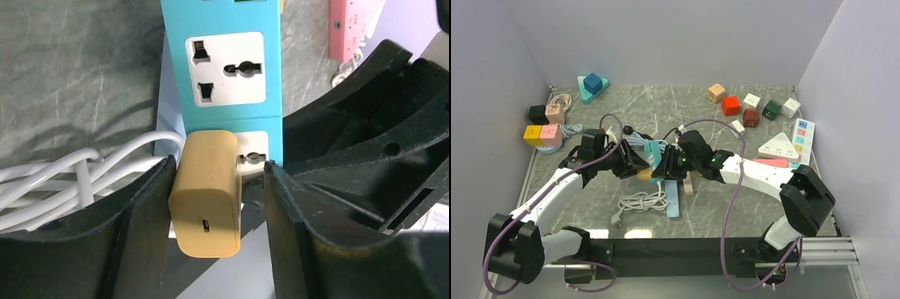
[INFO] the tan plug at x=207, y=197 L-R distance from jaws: 0.4 cm left.
